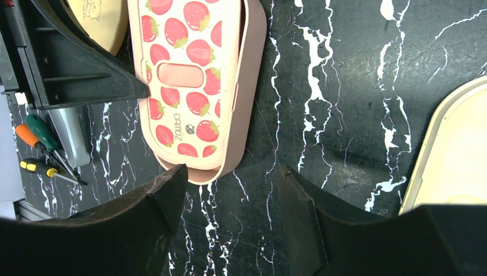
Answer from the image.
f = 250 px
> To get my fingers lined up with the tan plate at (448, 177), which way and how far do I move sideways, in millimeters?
right by 151 mm
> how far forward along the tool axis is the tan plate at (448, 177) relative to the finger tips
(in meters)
roughly 0.006 m
